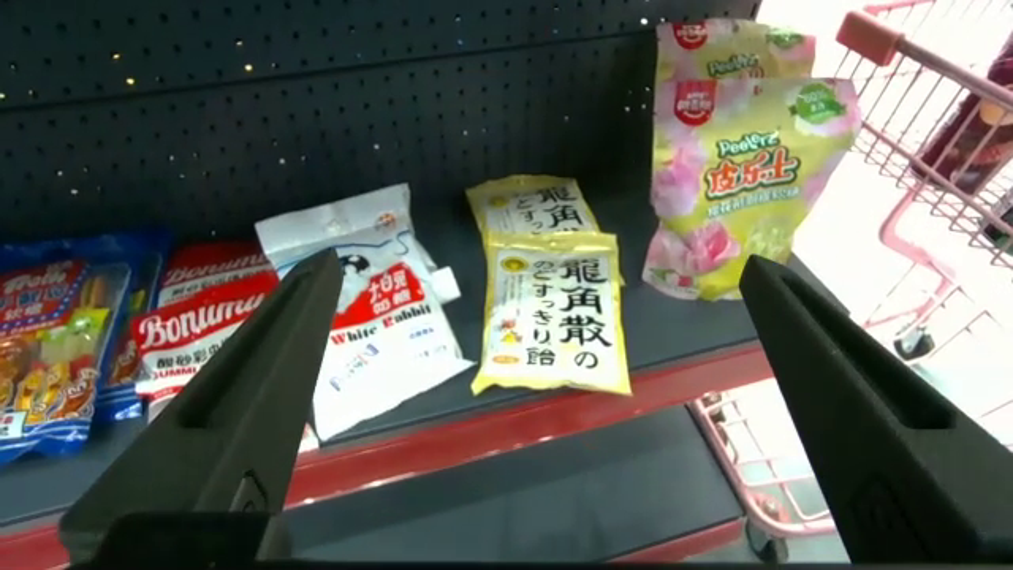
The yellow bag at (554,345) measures 12 centimeters across.
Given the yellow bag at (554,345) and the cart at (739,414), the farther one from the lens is the cart.
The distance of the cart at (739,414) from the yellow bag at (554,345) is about 54 centimeters.
